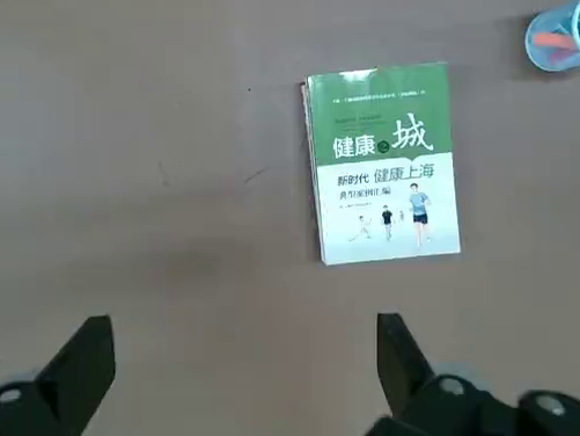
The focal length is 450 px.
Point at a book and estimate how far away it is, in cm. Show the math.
Position in the image: (376, 122)
Edge pixels: (373, 68), (390, 259)
Span in the image = sqrt((390 - 373)^2 + (259 - 68)^2) = 192 px
True span ≈ 24.0 cm
Depth = focal length * true span / span in the image = 450 * 24.0 / 192 = 56.2 cm
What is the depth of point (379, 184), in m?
0.563
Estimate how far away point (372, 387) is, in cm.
62.1
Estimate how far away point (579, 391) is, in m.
0.624
